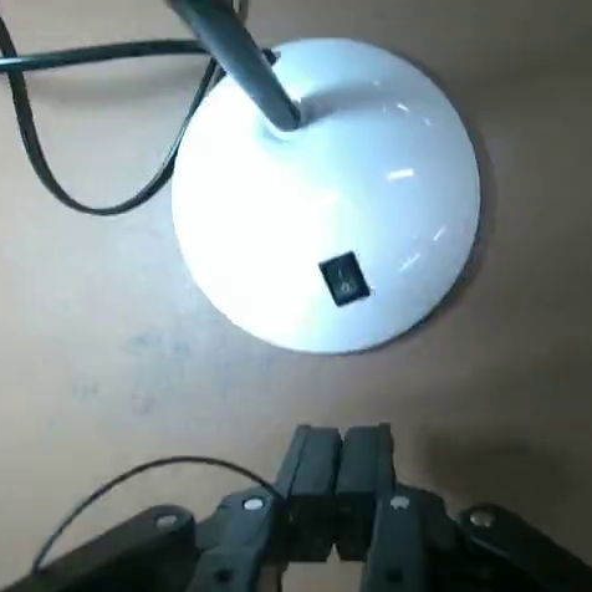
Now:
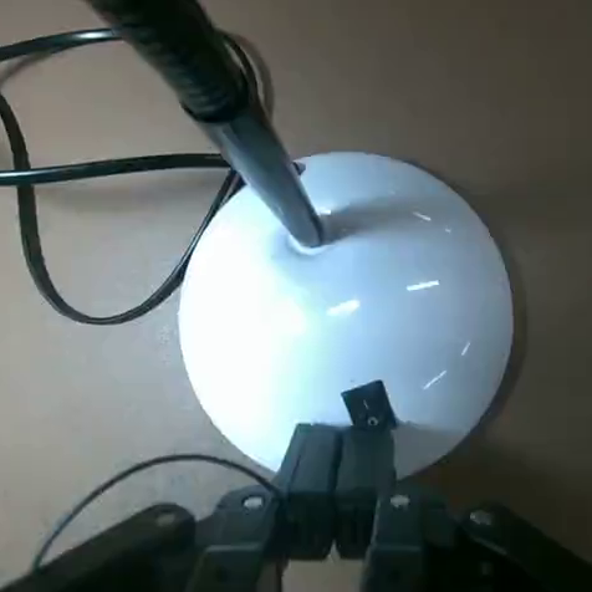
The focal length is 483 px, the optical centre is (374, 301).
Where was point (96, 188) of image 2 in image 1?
[85, 83]
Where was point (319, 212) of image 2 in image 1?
[292, 96]
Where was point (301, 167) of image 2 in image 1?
[276, 55]
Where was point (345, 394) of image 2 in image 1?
[321, 266]
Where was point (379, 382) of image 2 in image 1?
[351, 253]
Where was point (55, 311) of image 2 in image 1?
[57, 202]
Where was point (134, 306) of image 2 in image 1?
[132, 197]
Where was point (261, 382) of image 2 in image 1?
[250, 261]
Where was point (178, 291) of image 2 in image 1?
[169, 185]
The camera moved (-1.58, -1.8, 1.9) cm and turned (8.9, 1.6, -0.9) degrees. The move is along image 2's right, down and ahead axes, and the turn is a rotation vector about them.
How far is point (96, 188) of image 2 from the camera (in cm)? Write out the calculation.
In image 1: (85, 83)
Lens distortion: small
Without the rotation = (85, 83) rotated by (-8.9, -1.6, 0.9) degrees = (86, 161)
Shift in y = 161 - 188 = -27 px
Pixels from centre = 161 - 301 = -140 px
Depth = (focal length * move down - pixels from centre * move ahead) / shift = (483 * (-1.8) - (-140) * 1.9) / (-27) = (-869.4 - (-266)) / (-27) = -603.4 / (-27) = 22.3 cm
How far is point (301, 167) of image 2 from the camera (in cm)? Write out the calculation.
In image 1: (276, 55)
Lens distortion: small
Without the rotation = (276, 55) rotated by (-8.9, -1.6, 0.9) degrees = (272, 141)
Shift in x = 272 - 301 = -29 px
Pixels from centre = 272 - 374 = -102 px
Depth = (focal length * move right - pixels from centre * move ahead) / shift = (483 * (-1.58) - (-102) * 1.9) / (-29) = (-763.14 - (-193.8)) / (-29) = -569.34 / (-29) = 19.6 cm
